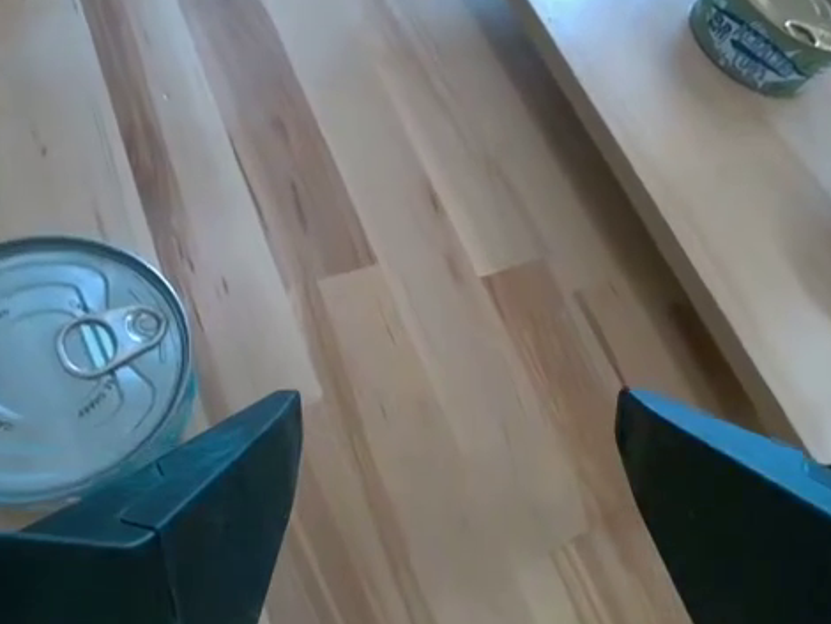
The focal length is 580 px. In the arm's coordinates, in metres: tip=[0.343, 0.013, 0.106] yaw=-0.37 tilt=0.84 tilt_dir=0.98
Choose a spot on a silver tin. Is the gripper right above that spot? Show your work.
Silver tin: at (29, 365)
Spot straight below the gripper: (365, 499)
Error right in the image ≈ -0.110 m
Error up in the image ≈ 0.030 m
Image right, in the arm's axes = (cos(yaw), sin(yaw)) = (cos(-0.37), sin(-0.37)) = (0.932, -0.362)
Image up, in the arm's axes = (-sin(yaw), cos(yaw)) = (0.362, 0.932)
Move = error right · image right + error up · image up = -0.110 · (0.932, -0.362) + 0.030 · (0.362, 0.932) = (-0.092, 0.068) m
Goal = tip + move = (0.343, 0.013) + (-0.092, 0.068) = (0.251, 0.081) m
Length of the move = √((-0.092)² + 0.068²) = 0.114 m
Lined up (within 0.02 m)? 0.114 ≥ 0.02, so no
